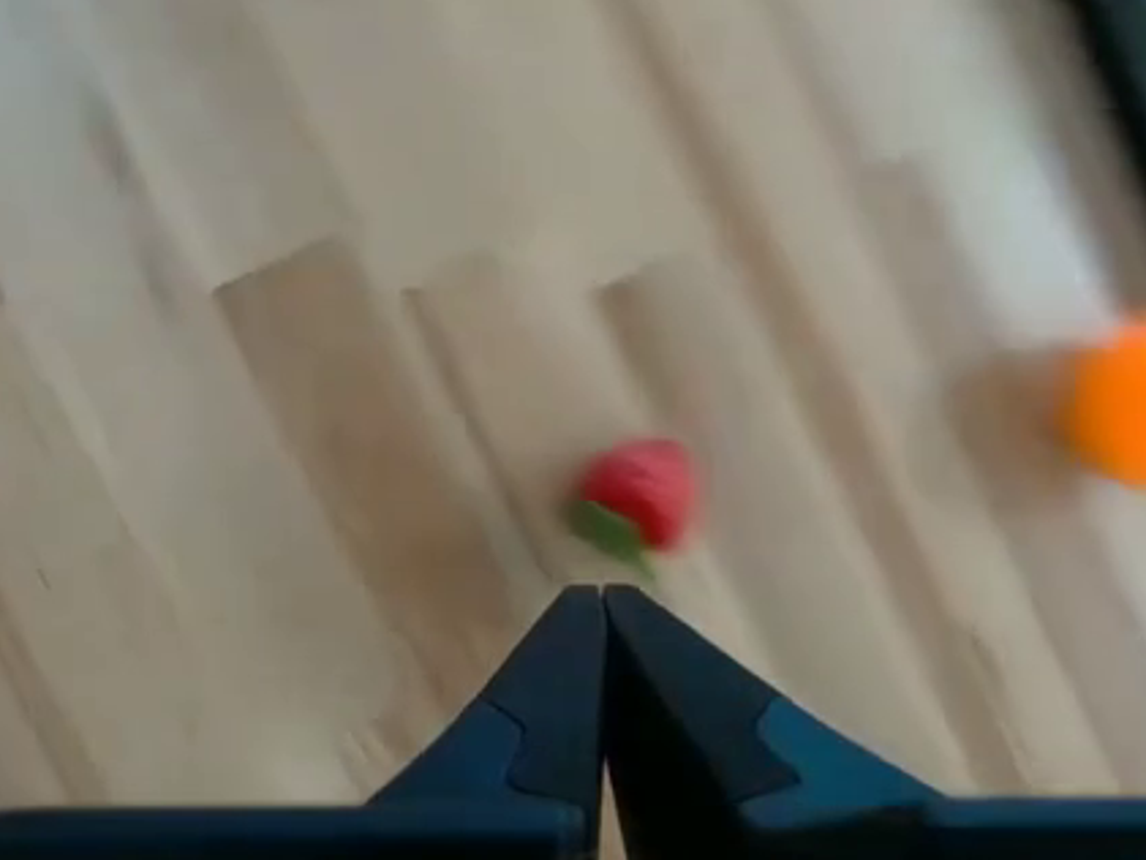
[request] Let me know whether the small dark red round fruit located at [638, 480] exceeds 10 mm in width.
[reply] yes
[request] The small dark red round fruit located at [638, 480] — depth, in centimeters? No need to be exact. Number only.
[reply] 24
